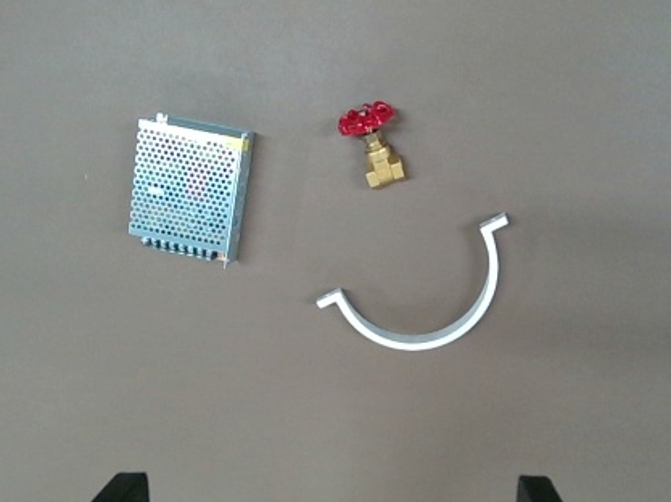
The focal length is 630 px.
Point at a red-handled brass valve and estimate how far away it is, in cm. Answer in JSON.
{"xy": [361, 123], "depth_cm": 54.6}
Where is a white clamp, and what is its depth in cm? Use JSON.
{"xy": [440, 338], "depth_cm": 60.8}
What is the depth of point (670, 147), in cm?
56.9
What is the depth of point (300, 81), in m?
0.586
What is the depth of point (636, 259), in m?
0.595
